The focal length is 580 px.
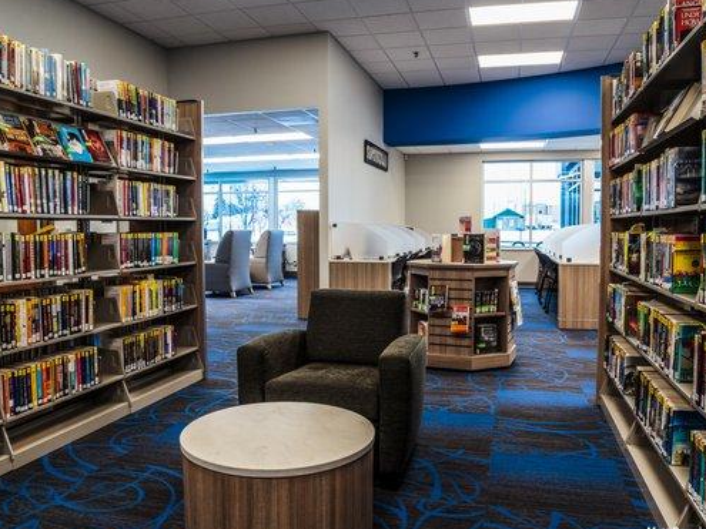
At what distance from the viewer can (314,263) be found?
7249mm

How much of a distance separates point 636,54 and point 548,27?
349 centimetres

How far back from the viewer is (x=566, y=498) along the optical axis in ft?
8.44

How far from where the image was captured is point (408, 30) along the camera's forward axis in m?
6.39

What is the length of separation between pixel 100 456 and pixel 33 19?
381 cm

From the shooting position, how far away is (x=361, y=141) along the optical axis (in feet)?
26.0

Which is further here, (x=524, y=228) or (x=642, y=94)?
(x=524, y=228)

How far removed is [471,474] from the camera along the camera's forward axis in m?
2.84

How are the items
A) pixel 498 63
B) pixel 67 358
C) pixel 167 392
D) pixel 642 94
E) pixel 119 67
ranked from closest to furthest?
pixel 642 94
pixel 67 358
pixel 167 392
pixel 119 67
pixel 498 63

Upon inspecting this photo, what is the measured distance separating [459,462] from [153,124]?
298cm

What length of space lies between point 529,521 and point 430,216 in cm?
960

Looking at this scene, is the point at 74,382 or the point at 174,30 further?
the point at 174,30

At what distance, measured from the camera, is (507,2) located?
5.61 metres

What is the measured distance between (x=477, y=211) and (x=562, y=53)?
4595 millimetres

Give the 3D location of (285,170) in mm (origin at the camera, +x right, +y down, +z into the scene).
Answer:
(-1749, -2466, 15273)

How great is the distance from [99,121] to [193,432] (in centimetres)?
254

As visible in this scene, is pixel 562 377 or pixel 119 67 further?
pixel 119 67

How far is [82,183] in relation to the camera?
3.47 meters

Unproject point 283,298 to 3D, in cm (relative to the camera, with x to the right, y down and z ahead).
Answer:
(-118, 58, 985)

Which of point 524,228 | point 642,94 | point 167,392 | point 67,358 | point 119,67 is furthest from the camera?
point 524,228

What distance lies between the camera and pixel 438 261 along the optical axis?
16.4 feet

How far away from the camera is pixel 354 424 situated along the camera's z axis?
212 cm

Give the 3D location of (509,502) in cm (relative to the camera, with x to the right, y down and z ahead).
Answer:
(69, 105, 255)
